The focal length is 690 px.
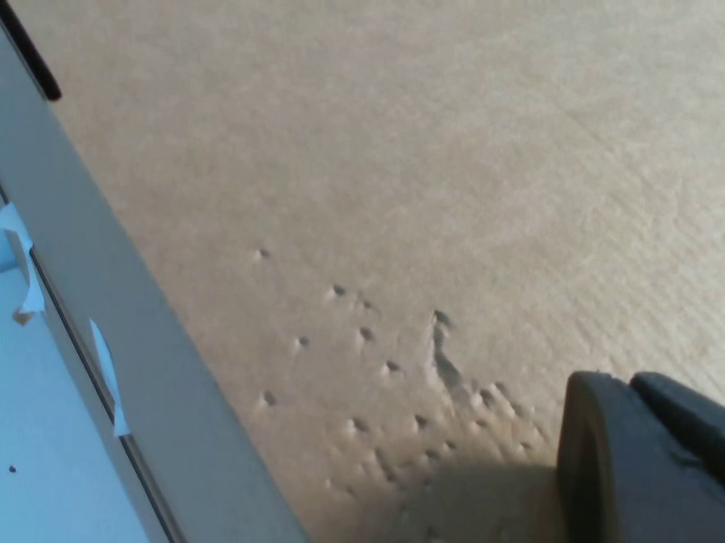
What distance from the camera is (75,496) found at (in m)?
0.41

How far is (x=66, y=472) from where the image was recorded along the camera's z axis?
0.41 metres

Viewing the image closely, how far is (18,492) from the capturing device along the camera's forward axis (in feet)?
1.32

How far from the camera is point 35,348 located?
1.506 feet

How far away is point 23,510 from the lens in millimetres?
396

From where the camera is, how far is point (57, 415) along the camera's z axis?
0.43 metres

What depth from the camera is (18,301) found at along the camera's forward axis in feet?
1.57
